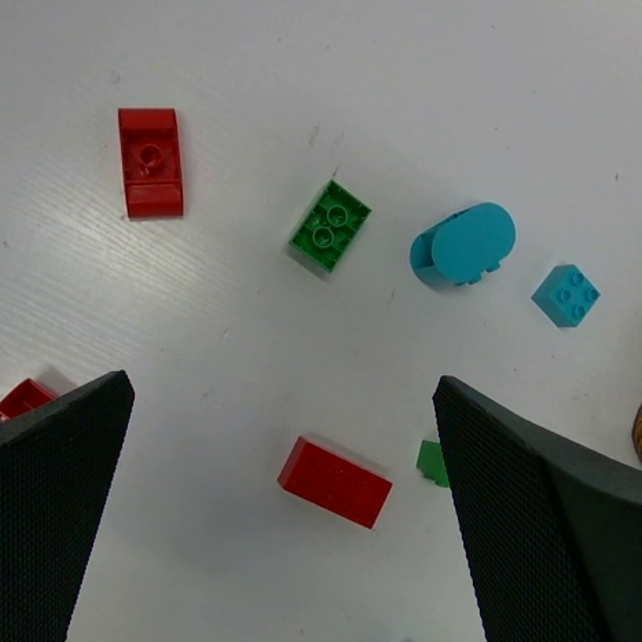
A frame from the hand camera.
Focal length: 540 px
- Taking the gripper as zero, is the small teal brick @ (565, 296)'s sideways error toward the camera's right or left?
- Right.
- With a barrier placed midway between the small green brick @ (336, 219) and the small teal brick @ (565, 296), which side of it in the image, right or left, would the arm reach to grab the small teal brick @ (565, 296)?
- Right.
